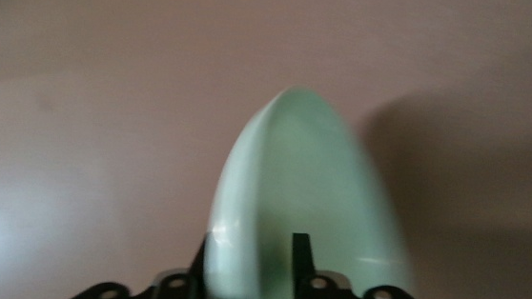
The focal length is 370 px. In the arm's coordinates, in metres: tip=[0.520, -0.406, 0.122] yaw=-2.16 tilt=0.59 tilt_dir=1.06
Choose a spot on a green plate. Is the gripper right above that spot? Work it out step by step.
Green plate: pixel (299, 198)
Going straight down, the gripper lands at: (299, 223)
Gap right in the picture ≈ -0.002 m
Gap up in the picture ≈ 0.012 m
Picture right, in the arm's axes = (cos(yaw), sin(yaw)) = (cos(-2.16), sin(-2.16)) = (-0.556, -0.831)
Picture up, in the arm's axes = (-sin(yaw), cos(yaw)) = (0.831, -0.556)
Move = gap right · picture right + gap up · picture up = -0.002 · (-0.556, -0.831) + 0.012 · (0.831, -0.556) = (0.011, -0.005) m
Goal = tip + move = (0.520, -0.406) + (0.011, -0.005) = (0.531, -0.411) m
Length of the move = √(0.011² + (-0.005)²) = 0.012 m
Lined up (within 0.02 m)? 0.012 < 0.02, so yes
